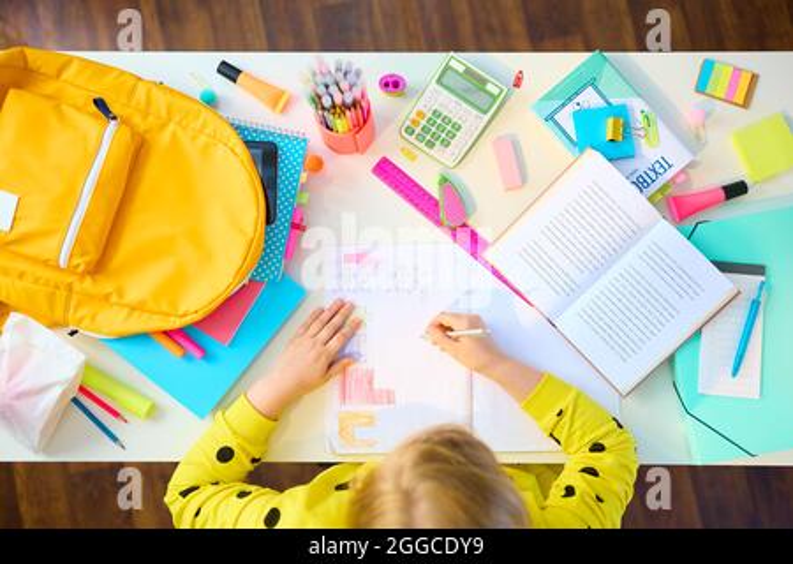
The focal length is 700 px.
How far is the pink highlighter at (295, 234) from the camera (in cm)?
97.7
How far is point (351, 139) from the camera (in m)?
0.962
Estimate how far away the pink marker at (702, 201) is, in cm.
95.8
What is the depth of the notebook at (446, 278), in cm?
95.2
